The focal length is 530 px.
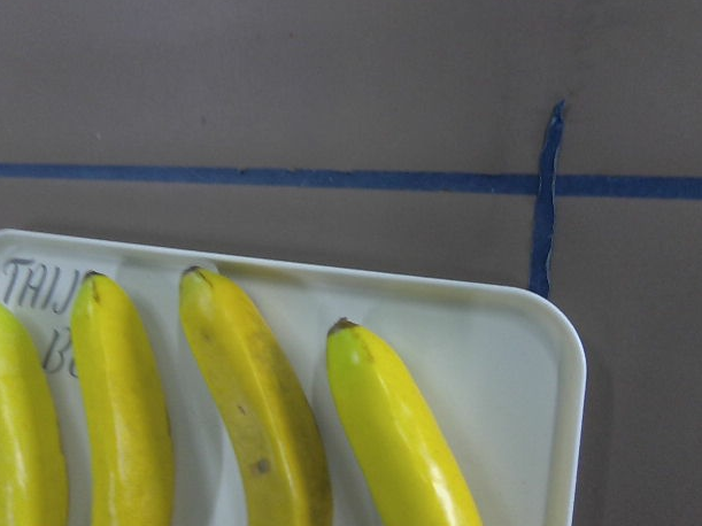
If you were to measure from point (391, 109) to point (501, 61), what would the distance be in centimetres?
5.9

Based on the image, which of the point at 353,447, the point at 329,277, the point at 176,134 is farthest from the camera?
the point at 176,134

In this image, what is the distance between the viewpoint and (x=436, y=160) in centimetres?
27.1

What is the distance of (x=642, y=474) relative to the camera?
22.7cm

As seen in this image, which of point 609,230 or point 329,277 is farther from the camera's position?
point 329,277

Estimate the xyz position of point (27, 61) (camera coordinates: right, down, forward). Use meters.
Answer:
(-0.231, -0.144, 0.378)

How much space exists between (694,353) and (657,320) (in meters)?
0.019

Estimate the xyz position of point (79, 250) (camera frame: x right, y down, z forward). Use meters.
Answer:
(-0.172, -0.008, 0.337)

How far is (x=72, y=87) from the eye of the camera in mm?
360

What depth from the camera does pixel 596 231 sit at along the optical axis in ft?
0.797

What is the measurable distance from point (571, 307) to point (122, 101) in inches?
11.62

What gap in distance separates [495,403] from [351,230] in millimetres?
111

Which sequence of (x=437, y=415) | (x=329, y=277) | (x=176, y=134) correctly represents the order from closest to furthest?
(x=437, y=415) → (x=329, y=277) → (x=176, y=134)

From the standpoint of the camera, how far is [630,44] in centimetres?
24.6

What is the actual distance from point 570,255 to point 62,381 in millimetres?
306

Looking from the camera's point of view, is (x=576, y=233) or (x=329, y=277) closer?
(x=576, y=233)

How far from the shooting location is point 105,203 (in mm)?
340

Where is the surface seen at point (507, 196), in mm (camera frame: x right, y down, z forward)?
(75, -32, 258)

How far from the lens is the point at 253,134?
0.308m

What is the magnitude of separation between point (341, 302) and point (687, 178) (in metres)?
0.168

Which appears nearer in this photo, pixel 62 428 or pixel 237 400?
pixel 237 400

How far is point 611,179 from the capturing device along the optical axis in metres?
0.243

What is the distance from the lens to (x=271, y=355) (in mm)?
267
